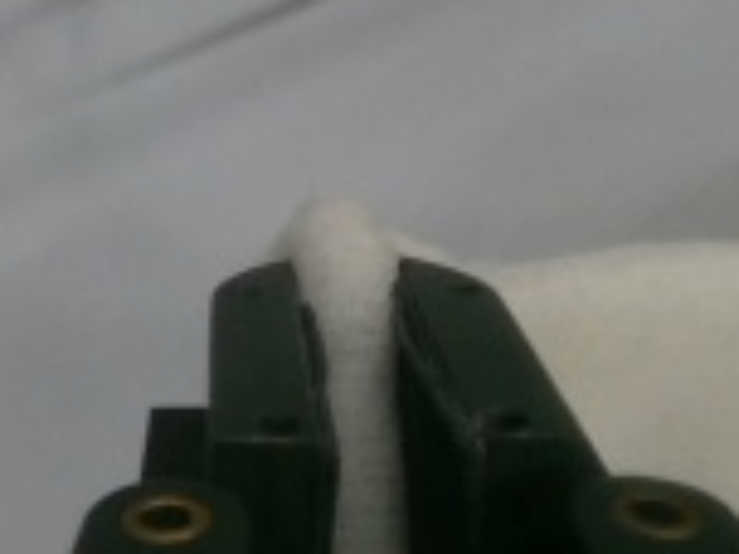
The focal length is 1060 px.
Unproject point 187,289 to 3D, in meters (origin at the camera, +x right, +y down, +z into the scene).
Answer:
(-0.030, 0.002, 0.168)

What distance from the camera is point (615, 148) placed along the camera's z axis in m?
0.220

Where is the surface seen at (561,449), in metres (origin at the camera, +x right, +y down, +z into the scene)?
(0.012, 0.012, 0.072)

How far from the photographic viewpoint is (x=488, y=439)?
0.072 meters

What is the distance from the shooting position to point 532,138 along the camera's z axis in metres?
0.214

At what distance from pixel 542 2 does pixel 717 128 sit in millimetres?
46

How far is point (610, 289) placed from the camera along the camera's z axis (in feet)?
0.345

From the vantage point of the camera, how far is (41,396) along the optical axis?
0.150 meters

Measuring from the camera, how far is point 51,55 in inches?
7.31

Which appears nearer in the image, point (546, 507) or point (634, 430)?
point (546, 507)

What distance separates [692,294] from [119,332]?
88 mm

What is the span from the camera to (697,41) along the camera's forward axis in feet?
0.819

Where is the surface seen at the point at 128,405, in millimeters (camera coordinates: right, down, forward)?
(-36, 19, 154)

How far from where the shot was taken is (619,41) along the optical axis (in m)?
0.241

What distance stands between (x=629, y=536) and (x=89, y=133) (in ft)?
0.447

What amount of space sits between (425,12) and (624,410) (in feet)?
0.456

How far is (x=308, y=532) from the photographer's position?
0.075 meters

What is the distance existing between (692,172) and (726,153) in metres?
0.012

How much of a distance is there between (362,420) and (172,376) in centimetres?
7.5
